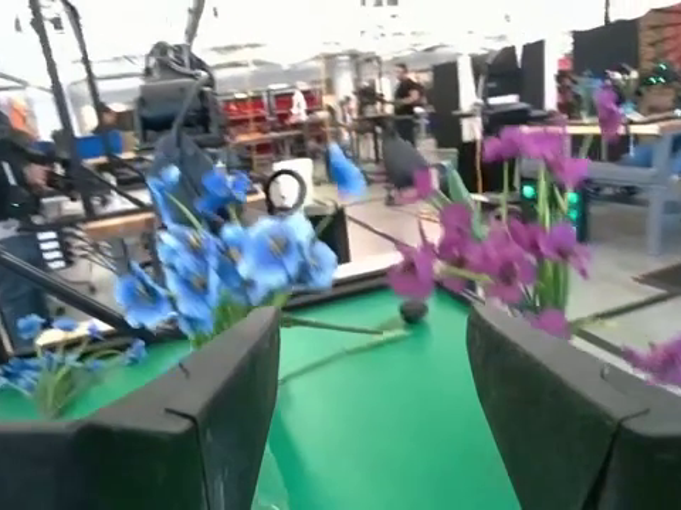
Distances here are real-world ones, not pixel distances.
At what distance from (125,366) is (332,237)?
218.0 cm

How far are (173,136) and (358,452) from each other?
1.147 feet

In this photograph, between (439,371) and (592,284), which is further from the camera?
(592,284)

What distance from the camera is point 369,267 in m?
0.927

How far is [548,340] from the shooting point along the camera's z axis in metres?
0.083

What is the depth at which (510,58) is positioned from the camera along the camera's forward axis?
12.597 feet

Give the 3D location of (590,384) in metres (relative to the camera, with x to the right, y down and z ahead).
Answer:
(0.036, 0.019, 0.067)

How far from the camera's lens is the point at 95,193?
2069 mm

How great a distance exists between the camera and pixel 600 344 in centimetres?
206.9

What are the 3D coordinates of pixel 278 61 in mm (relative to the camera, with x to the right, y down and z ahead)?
(-689, -2146, 5013)

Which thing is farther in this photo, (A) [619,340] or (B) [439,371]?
(A) [619,340]

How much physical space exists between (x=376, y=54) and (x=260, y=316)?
18.047 feet

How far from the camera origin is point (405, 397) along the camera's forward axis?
533 millimetres

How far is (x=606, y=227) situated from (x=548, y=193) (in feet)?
12.452

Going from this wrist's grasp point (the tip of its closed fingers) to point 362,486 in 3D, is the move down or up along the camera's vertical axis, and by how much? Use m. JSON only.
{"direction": "down", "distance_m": 0.192}

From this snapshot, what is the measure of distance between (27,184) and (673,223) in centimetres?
377.7

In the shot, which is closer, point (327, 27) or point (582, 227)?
point (582, 227)

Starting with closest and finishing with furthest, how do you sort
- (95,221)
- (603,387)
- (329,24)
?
(603,387)
(95,221)
(329,24)

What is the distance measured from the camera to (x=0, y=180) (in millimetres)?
1821

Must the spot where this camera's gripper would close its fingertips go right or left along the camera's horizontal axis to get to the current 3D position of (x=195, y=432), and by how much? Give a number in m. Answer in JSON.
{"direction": "left", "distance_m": 0.025}

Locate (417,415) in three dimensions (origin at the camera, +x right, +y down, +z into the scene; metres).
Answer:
(0.083, 0.174, 0.498)

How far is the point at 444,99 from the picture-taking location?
483.1 centimetres

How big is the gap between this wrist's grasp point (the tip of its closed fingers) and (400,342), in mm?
562

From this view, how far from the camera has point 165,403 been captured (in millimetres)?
61

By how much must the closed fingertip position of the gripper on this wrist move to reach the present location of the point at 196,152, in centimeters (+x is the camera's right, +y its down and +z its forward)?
(-13.0, -10.5, 27.4)

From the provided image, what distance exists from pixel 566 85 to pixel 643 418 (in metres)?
4.373

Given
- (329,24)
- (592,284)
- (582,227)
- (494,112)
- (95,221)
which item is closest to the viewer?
(95,221)
